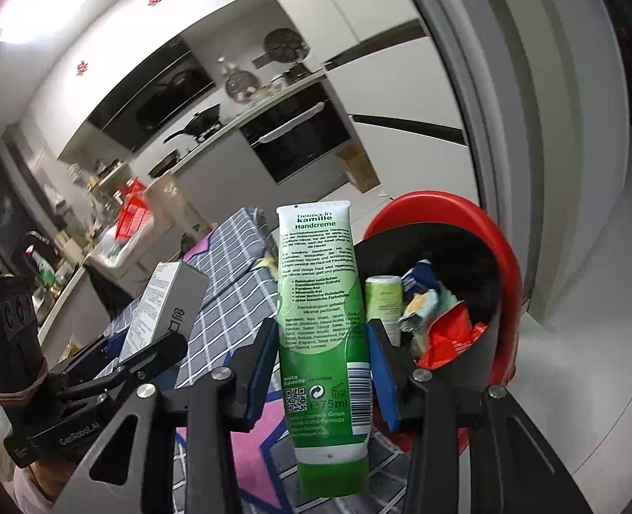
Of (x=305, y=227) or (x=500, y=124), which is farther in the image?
(x=500, y=124)

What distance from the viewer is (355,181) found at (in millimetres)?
1524

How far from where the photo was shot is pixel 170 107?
1516mm

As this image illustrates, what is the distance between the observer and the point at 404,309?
32.8 centimetres

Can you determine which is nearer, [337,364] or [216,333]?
[337,364]

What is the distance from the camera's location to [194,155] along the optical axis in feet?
4.541

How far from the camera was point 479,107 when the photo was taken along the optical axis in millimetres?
271

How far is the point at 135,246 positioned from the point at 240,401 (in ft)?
2.627

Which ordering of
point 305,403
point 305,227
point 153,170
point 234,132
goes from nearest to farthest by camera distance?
1. point 305,403
2. point 305,227
3. point 234,132
4. point 153,170

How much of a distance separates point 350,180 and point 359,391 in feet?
5.458

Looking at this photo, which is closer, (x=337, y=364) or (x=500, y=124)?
(x=337, y=364)

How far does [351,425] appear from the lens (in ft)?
0.288

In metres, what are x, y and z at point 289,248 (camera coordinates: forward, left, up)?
(0.136, 0.014, 0.004)

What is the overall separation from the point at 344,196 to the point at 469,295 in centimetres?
144.8

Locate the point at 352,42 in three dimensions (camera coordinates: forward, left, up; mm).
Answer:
(608, -110, 673)

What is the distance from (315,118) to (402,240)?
4.719 feet

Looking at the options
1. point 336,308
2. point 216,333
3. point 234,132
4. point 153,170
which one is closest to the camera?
point 336,308

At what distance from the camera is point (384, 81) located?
63.7 centimetres

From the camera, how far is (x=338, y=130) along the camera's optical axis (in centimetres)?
155.7

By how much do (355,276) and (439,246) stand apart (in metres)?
0.221

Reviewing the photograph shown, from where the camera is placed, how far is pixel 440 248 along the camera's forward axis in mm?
300

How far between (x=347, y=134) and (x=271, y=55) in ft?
3.166

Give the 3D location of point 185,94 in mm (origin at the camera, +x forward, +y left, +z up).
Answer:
(1504, 994, 1228)
